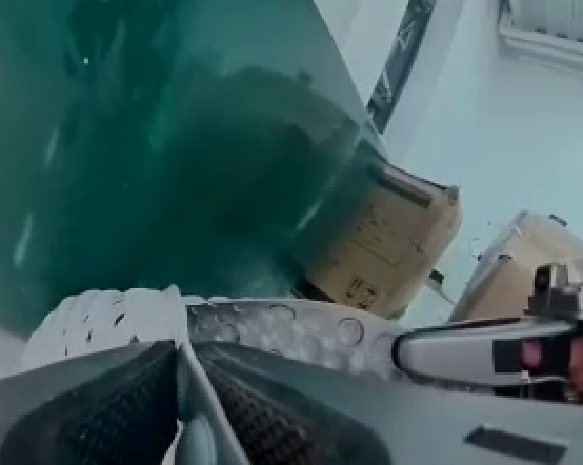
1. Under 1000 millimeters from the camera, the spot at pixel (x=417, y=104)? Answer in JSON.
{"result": false}
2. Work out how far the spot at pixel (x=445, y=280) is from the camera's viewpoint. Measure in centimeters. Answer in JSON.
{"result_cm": 309.2}
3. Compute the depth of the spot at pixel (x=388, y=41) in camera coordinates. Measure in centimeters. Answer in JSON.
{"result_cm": 157.0}
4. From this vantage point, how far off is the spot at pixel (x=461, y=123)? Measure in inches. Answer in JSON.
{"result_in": 119.8}
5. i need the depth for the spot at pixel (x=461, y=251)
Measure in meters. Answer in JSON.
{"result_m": 3.112}
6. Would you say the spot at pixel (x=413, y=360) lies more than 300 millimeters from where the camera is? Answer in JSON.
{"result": false}
